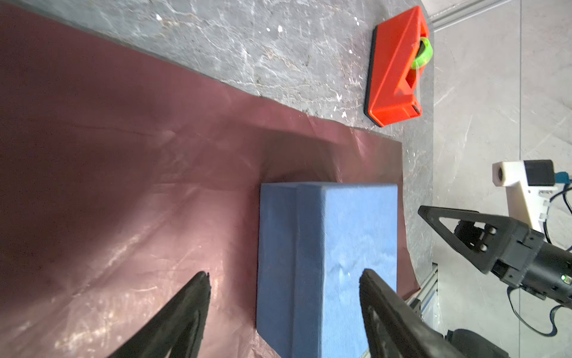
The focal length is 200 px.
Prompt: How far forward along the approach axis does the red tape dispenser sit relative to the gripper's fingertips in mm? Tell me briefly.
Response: 262 millimeters more.

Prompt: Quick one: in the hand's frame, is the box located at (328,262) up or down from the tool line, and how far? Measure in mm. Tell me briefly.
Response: Move the gripper 24 millimeters down.

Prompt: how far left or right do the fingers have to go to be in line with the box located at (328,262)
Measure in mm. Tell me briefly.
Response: For the box: 30 millimeters right.

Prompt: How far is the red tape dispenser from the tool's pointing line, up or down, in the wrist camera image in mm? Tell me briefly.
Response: 77 millimeters up in the wrist view.

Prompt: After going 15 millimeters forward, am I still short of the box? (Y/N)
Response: Y.

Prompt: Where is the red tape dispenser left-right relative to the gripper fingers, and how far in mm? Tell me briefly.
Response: For the red tape dispenser: 169 millimeters right.

